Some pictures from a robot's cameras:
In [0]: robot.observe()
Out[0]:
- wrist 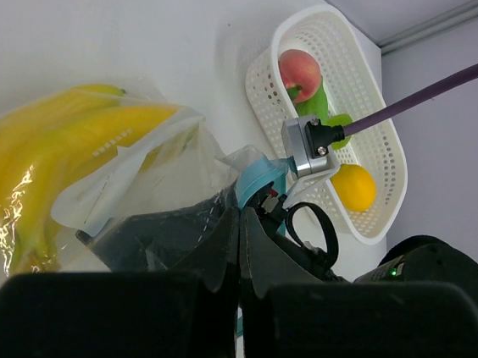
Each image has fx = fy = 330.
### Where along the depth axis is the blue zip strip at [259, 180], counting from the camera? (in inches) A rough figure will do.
7

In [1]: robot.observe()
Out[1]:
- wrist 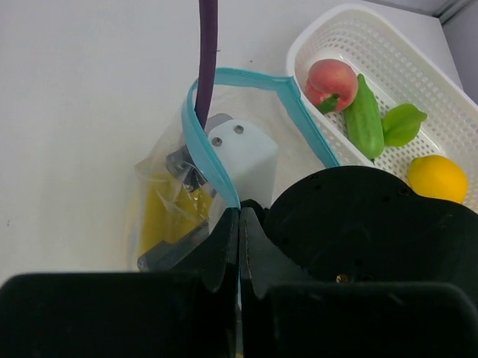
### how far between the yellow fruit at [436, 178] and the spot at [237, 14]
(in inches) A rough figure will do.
15

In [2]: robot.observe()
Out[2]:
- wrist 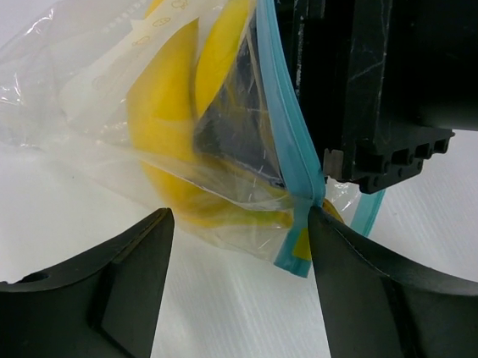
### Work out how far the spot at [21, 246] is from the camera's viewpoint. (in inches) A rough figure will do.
9

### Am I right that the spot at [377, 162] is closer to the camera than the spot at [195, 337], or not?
yes

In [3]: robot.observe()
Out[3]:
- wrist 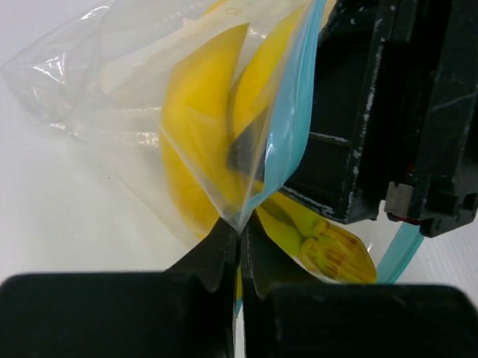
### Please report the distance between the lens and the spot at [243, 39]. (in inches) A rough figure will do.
7

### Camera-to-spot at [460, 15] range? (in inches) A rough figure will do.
3

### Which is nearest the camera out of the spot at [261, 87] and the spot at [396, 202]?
spot at [396, 202]

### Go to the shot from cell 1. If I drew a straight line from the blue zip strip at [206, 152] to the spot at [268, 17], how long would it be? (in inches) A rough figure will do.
18

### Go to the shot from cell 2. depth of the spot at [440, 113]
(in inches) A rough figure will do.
4

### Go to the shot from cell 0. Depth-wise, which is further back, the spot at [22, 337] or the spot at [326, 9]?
spot at [326, 9]

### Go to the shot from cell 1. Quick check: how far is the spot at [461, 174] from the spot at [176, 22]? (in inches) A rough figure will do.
18

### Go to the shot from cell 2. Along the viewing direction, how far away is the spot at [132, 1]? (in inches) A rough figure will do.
12

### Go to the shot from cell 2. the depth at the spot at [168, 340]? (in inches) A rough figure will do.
9

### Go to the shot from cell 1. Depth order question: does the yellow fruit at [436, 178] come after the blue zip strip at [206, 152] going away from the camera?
yes

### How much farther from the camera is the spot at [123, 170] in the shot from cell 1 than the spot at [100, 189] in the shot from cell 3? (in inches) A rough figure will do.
5

